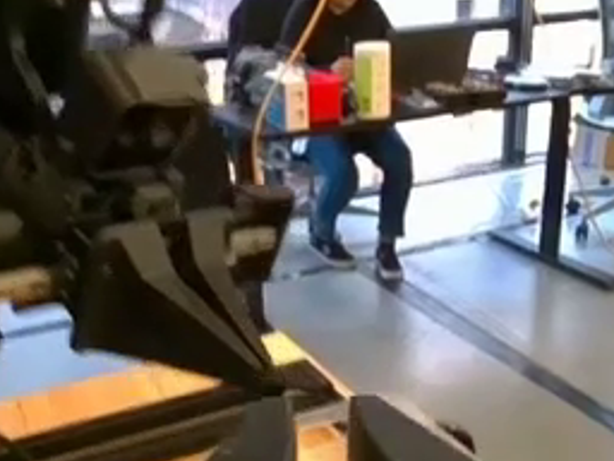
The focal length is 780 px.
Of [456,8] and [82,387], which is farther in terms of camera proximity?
[456,8]

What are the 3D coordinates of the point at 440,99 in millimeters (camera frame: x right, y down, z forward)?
(432, -424, 2624)

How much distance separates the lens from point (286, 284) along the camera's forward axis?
3274mm

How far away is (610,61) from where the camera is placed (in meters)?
3.24

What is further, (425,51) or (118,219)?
(425,51)

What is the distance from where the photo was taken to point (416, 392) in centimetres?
244.4

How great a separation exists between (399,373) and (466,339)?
347 millimetres

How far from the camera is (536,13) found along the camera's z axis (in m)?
4.44

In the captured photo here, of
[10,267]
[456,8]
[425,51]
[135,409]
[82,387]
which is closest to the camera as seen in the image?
[10,267]

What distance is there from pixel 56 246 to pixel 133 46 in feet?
0.29

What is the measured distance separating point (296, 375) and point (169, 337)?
0.47 meters

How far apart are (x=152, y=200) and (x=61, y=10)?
8.9 cm

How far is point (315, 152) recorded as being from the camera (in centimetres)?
327.1

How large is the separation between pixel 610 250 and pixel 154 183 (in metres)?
3.44

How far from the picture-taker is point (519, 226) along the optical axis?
3.76 meters

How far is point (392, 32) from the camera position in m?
2.71

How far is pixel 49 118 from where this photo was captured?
0.34 meters

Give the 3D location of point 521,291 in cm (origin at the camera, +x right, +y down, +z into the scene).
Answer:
(85.0, 25.0, 314.4)

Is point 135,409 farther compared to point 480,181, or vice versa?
point 480,181

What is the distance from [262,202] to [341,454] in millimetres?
360

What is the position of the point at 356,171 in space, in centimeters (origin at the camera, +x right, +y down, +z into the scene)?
(19.9, -24.0, 329.6)

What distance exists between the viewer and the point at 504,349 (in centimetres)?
270.8

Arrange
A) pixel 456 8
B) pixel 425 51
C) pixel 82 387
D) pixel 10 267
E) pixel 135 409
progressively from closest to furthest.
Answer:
1. pixel 10 267
2. pixel 135 409
3. pixel 82 387
4. pixel 425 51
5. pixel 456 8
